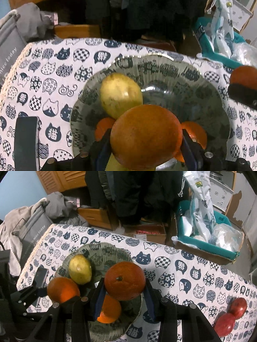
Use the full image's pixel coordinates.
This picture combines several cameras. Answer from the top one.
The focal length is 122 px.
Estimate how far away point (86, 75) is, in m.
0.223
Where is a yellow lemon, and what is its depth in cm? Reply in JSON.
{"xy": [120, 93], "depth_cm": 16.1}
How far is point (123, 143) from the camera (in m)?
0.081
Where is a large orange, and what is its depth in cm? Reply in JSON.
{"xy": [145, 136], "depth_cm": 7.9}
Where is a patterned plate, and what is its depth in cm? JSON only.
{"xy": [186, 75], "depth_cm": 24.8}
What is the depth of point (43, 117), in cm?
17.7
